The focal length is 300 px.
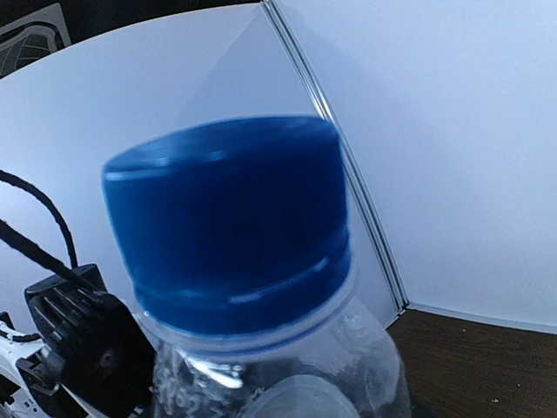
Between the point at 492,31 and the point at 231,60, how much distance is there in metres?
0.55

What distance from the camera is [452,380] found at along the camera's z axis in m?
0.41

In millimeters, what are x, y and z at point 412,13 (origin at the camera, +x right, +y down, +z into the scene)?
(233, -346, 414)

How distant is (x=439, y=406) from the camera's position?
1.218ft

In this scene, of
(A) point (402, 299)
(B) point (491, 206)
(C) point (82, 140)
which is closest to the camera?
(B) point (491, 206)

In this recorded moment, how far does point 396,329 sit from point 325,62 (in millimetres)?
679

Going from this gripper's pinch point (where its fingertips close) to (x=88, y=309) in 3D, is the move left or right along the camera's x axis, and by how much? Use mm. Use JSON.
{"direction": "left", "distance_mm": 64}

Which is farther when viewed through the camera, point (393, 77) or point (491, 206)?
point (393, 77)

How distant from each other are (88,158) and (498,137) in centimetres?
75.1

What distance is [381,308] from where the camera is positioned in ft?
2.47

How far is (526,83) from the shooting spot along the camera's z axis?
0.31 metres

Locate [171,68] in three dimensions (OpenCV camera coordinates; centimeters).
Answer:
(-24.9, -30.9, 57.6)

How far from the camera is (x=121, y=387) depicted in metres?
0.08

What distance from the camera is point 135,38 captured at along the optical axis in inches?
21.32

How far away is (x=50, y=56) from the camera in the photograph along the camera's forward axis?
1.496 ft

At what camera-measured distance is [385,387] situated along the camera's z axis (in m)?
0.07

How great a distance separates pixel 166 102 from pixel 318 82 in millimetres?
383

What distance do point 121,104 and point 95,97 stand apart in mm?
63

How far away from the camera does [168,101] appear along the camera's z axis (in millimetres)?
570

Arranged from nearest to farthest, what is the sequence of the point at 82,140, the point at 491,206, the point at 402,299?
1. the point at 491,206
2. the point at 82,140
3. the point at 402,299

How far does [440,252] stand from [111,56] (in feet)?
2.81

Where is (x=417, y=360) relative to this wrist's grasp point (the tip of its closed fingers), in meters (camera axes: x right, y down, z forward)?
(0.275, 0.261, 0.416)

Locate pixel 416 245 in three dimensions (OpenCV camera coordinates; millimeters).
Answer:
(320, 91, 656)

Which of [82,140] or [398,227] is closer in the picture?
[82,140]

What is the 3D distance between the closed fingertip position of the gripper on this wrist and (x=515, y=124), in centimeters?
48.5

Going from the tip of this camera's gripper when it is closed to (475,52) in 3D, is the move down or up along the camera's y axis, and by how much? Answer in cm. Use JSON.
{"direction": "up", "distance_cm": 30.1}

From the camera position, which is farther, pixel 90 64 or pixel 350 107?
pixel 350 107
